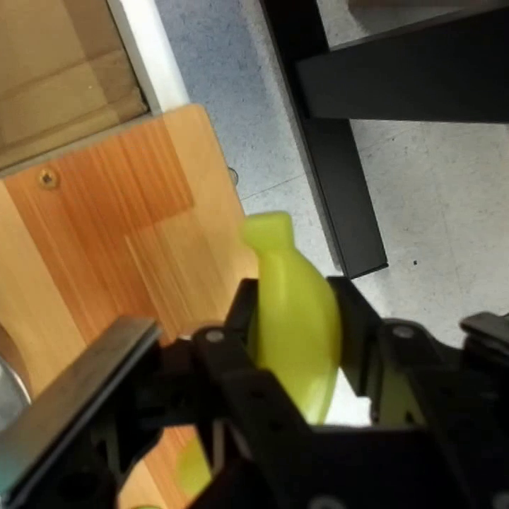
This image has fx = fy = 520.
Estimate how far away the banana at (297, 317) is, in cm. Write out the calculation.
Actual size ≈ 2.5 cm
Edges: (252, 319), (340, 316)
Apparent size = √((340 - 252)² + (319 - 316)²) = 88 px
Distance from the camera = focal length · actual size / apparent size = 520 · 2.5 / 88 = 14.8 cm
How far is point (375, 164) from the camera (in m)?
0.83
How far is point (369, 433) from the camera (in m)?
0.10
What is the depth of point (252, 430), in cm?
8.9
